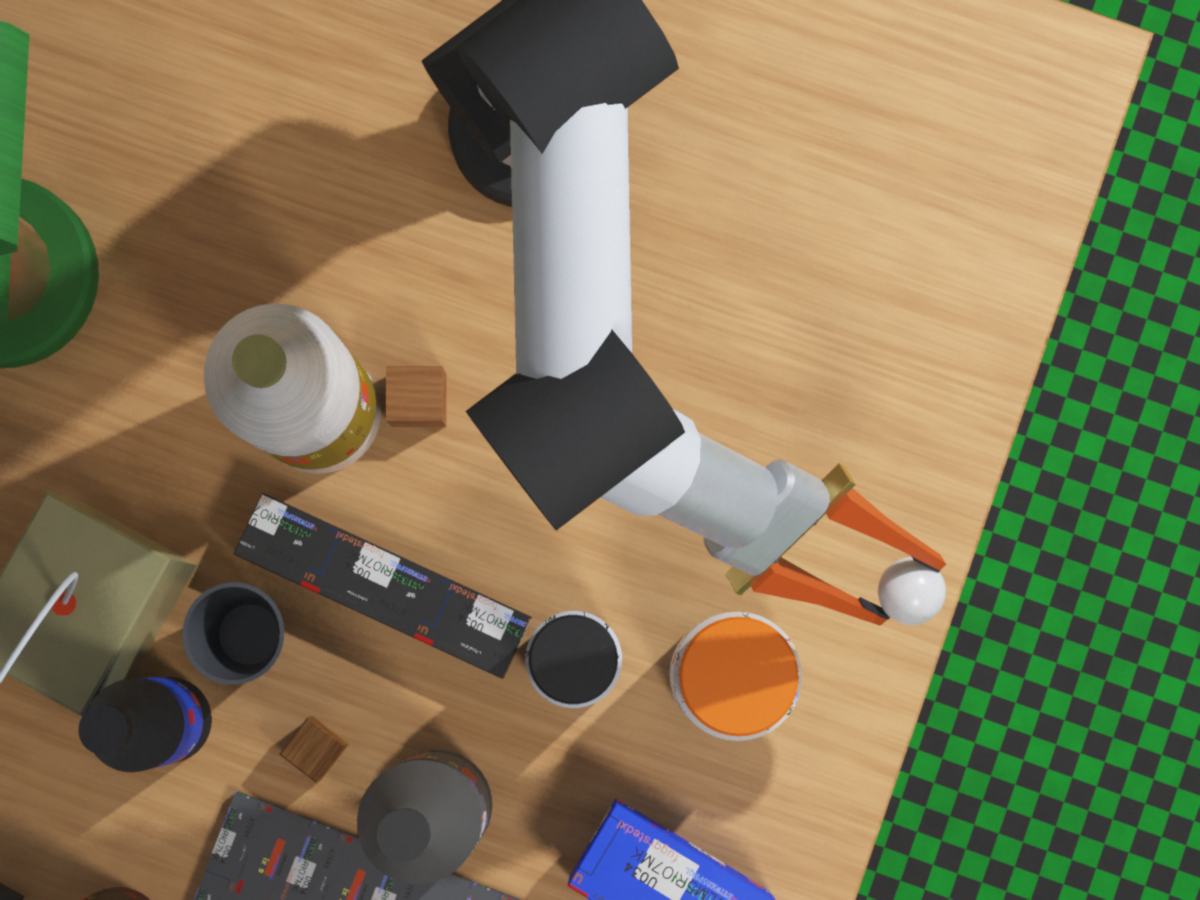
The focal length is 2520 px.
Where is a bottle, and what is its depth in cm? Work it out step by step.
Pixel: (292, 389)
Edge pixels: (258, 448), (330, 329)
Span in the image = √((330 - 258)² + (448 - 329)²) = 139 px
Actual span ≈ 8.5 cm
Distance from the camera = focal length · actual span / span in the image = 2520 · 8.5 / 139 = 154.1 cm
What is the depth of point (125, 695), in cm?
159.5
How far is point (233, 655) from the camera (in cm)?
175.9
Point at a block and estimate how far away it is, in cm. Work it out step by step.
Pixel: (313, 749)
Edge pixels: (294, 734), (333, 763)
Span in the image = √((333 - 294)² + (763 - 734)²) = 49 px
Actual span ≈ 3.4 cm
Distance from the camera = focal length · actual span / span in the image = 2520 · 3.4 / 49 = 174.9 cm
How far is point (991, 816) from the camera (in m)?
2.49
